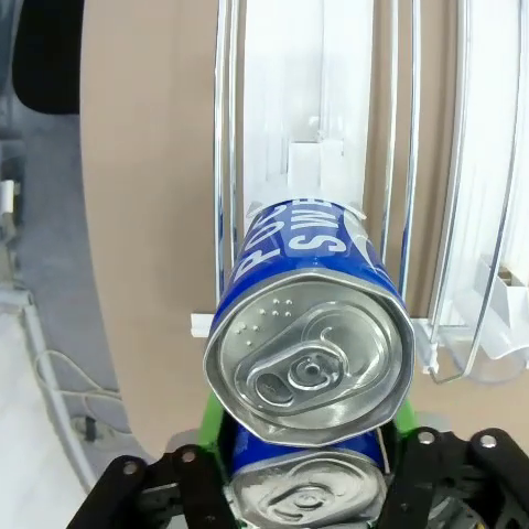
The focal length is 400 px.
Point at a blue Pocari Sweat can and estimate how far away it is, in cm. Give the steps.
Position in the image: (309, 352)
Edge pixels: (223, 296), (413, 360)
Size in pixels = sqrt((413 - 223)^2 + (360 - 296)^2) = 200 px
True size: about 4.7 cm
Distance from the camera = focal length * true size / size in pixels = 400 * 4.7 / 200 = 9.4 cm
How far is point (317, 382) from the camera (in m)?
0.09
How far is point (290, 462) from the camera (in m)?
0.10
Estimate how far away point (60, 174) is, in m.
1.09
